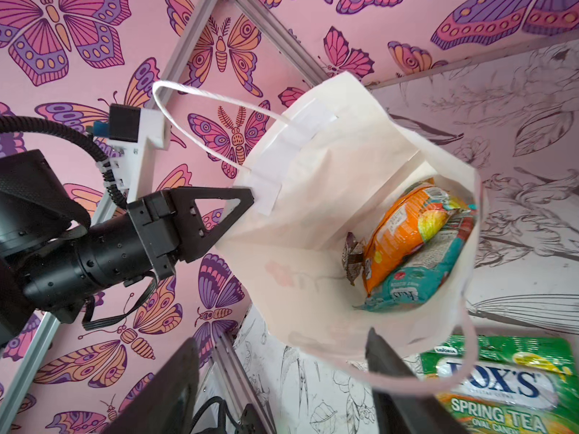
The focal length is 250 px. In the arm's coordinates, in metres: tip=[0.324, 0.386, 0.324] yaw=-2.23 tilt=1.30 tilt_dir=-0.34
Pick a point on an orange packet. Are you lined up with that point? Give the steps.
Orange packet: at (419, 213)
Spot straight below the gripper: (498, 394)
Error right in the picture ≈ 0.020 m (measured in the arm's xy plane; from this camera angle, the point appears left of the landing spot)
Error up in the picture ≈ 0.157 m
Picture right, in the arm's axes = (cos(yaw), sin(yaw)) = (cos(-2.23), sin(-2.23)) = (-0.612, -0.790)
Picture up, in the arm's axes = (-sin(yaw), cos(yaw)) = (0.790, -0.612)
Move = error right · picture right + error up · picture up = 0.020 · (-0.612, -0.790) + 0.157 · (0.790, -0.612) = (0.112, -0.112) m
Goal = tip + move = (0.324, 0.386) + (0.112, -0.112) = (0.436, 0.274) m
Length of the move = √(0.112² + (-0.112)²) = 0.158 m
Lined up (within 0.02 m)? 0.158 ≥ 0.02, so no
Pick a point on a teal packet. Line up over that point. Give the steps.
Teal packet: at (412, 284)
Spot straight below the gripper: (498, 394)
Error right in the picture ≈ -0.012 m
Error up in the picture ≈ 0.084 m
Picture right, in the arm's axes = (cos(yaw), sin(yaw)) = (cos(-2.23), sin(-2.23)) = (-0.612, -0.790)
Picture up, in the arm's axes = (-sin(yaw), cos(yaw)) = (0.790, -0.612)
Move = error right · picture right + error up · picture up = -0.012 · (-0.612, -0.790) + 0.084 · (0.790, -0.612) = (0.074, -0.042) m
Goal = tip + move = (0.324, 0.386) + (0.074, -0.042) = (0.398, 0.344) m
Length of the move = √(0.074² + (-0.042)²) = 0.085 m
Already lined up (within 0.02 m)? 0.085 ≥ 0.02, so no
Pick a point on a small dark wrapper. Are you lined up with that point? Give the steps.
Small dark wrapper: at (351, 256)
Spot straight below the gripper: (498, 394)
Error right in the picture ≈ -0.093 m
Error up in the picture ≈ 0.161 m
Picture right, in the arm's axes = (cos(yaw), sin(yaw)) = (cos(-2.23), sin(-2.23)) = (-0.612, -0.790)
Picture up, in the arm's axes = (-sin(yaw), cos(yaw)) = (0.790, -0.612)
Move = error right · picture right + error up · picture up = -0.093 · (-0.612, -0.790) + 0.161 · (0.790, -0.612) = (0.184, -0.025) m
Goal = tip + move = (0.324, 0.386) + (0.184, -0.025) = (0.508, 0.361) m
Length of the move = √(0.184² + (-0.025)²) = 0.186 m
Lined up (within 0.02 m)? 0.186 ≥ 0.02, so no
